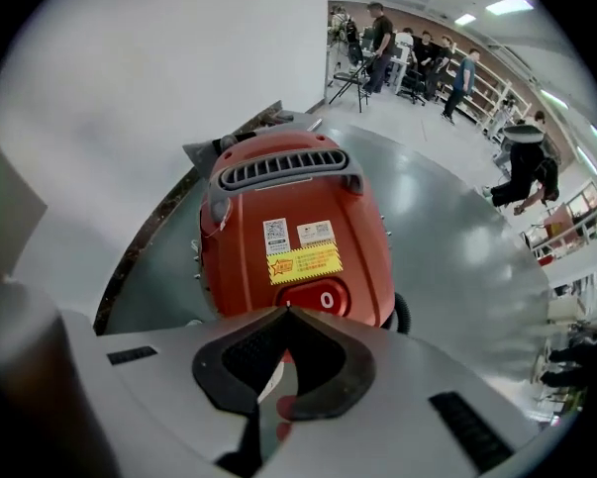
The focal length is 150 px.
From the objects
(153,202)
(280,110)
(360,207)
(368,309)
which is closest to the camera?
(368,309)

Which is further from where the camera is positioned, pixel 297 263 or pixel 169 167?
pixel 169 167

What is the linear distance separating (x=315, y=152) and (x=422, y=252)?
2.287 ft

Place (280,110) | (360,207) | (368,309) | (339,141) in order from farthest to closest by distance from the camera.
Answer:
(280,110) > (339,141) > (360,207) > (368,309)

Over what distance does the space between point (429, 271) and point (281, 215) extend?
709 mm

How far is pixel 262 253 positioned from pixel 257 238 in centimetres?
1.5

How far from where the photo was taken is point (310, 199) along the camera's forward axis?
142 millimetres

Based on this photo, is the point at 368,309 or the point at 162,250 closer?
the point at 368,309

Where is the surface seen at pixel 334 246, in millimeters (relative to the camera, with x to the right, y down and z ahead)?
(32, 7, 131)

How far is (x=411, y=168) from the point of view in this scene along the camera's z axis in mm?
738

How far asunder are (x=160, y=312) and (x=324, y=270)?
0.763 meters

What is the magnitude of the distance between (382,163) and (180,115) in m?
1.068

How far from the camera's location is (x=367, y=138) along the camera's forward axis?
0.839m

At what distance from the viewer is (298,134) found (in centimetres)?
17.0

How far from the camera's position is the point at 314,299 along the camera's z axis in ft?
0.382

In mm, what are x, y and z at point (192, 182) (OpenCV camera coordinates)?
(-593, -316, 698)

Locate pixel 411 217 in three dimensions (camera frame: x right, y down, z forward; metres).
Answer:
(0.534, -0.100, 0.613)

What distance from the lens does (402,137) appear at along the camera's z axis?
4.602 ft

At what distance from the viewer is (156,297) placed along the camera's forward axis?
1.597 ft

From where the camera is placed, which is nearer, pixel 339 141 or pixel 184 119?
pixel 184 119

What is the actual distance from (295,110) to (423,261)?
63.79 inches

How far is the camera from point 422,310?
466mm

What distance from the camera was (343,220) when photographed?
137 millimetres
